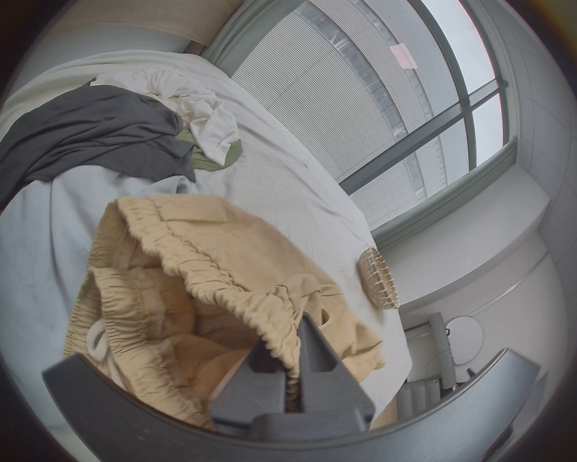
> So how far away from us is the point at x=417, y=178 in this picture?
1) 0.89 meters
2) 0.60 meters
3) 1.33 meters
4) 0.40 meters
3) 1.33 meters
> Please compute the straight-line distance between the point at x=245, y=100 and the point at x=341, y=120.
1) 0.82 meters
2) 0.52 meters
1) 0.82 meters
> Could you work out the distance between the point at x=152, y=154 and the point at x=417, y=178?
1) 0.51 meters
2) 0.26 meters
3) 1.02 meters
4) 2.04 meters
4) 2.04 meters
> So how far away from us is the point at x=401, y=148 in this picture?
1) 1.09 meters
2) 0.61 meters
1) 1.09 meters
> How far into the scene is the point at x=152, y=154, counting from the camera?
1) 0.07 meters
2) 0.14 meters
2) 0.14 meters
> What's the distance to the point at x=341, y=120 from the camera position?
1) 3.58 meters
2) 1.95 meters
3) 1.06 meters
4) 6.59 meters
3) 1.06 meters
